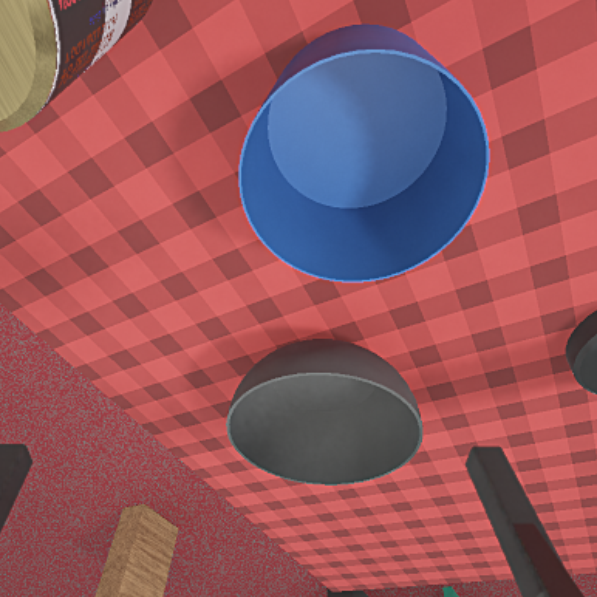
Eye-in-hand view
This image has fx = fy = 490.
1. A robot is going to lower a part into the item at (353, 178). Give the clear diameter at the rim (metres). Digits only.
0.103
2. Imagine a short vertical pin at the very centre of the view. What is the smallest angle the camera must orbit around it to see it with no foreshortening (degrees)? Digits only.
50
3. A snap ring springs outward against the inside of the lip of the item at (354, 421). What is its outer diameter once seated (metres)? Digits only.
0.138
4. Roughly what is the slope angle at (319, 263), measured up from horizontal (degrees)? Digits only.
85
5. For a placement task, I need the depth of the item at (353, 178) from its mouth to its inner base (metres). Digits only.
0.061
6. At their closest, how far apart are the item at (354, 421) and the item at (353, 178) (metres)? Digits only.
0.078
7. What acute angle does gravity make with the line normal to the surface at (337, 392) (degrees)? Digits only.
0
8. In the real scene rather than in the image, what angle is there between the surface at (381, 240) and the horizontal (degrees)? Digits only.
84
